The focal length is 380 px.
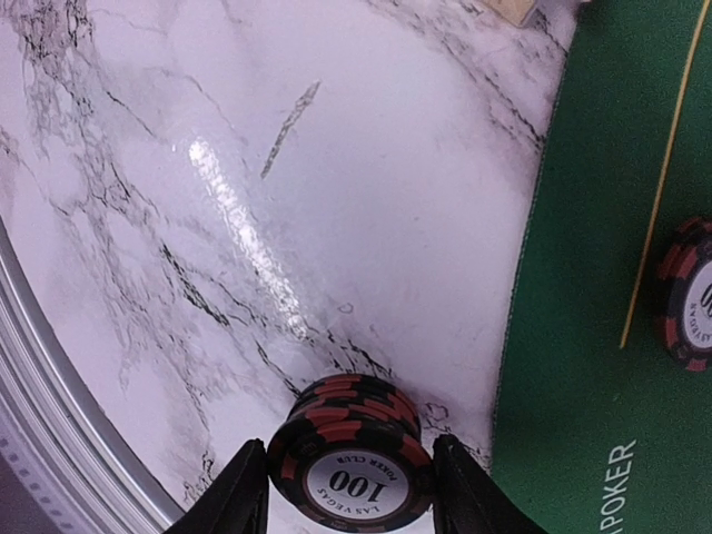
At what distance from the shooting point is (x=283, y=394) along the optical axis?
10.9 cm

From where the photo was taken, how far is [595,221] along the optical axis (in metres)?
0.085

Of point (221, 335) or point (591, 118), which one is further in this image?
point (221, 335)

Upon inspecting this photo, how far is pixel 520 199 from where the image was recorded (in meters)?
0.089

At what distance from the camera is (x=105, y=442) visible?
0.129m

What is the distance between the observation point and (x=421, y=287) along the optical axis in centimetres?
9.7

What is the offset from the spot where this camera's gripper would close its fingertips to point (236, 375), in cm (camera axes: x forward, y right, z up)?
(1.6, -3.5, 1.8)

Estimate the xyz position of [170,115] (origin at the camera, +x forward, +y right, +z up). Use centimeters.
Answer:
(9.7, -5.1, 4.3)

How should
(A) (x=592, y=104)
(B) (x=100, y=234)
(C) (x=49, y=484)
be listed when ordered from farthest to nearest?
(C) (x=49, y=484) → (B) (x=100, y=234) → (A) (x=592, y=104)

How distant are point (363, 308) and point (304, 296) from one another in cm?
1.6

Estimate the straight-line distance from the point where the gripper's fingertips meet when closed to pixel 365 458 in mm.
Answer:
13

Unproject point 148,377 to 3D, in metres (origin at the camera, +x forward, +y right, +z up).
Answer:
(0.116, -0.068, -0.039)

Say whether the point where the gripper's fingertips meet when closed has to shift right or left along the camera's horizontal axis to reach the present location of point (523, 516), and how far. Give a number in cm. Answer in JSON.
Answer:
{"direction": "right", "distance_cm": 3.2}

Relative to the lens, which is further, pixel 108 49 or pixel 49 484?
pixel 49 484

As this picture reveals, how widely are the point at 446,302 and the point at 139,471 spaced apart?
0.460 ft

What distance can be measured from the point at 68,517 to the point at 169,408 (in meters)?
0.152

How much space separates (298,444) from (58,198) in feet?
0.376

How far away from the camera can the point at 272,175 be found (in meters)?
0.096

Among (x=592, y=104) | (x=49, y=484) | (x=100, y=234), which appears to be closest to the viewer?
(x=592, y=104)

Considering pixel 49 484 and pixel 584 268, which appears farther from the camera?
pixel 49 484

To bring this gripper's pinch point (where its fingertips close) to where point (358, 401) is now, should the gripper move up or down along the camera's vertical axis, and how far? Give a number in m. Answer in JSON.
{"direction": "up", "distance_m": 0.018}

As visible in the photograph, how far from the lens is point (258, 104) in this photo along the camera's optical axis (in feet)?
0.305

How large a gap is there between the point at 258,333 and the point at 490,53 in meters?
0.098

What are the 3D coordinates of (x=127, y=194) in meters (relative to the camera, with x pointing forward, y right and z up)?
(0.103, -0.067, 0.022)

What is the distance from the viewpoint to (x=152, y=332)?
0.365ft

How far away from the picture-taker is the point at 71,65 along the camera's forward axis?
0.321 ft

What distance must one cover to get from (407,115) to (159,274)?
0.084 metres
